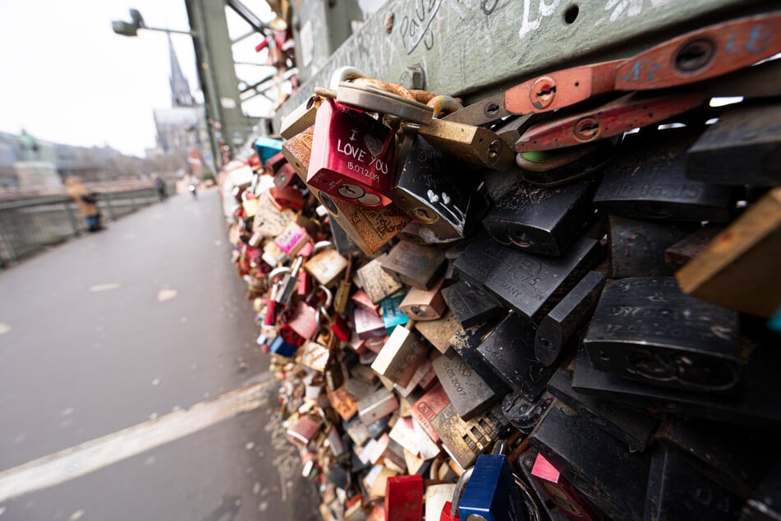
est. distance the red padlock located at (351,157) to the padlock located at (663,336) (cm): 12.7
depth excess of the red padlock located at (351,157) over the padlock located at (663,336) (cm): 4.1
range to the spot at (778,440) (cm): 10.9
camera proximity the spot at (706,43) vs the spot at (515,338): spot at (706,43)
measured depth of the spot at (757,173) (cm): 9.8
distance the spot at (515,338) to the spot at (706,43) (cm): 12.5
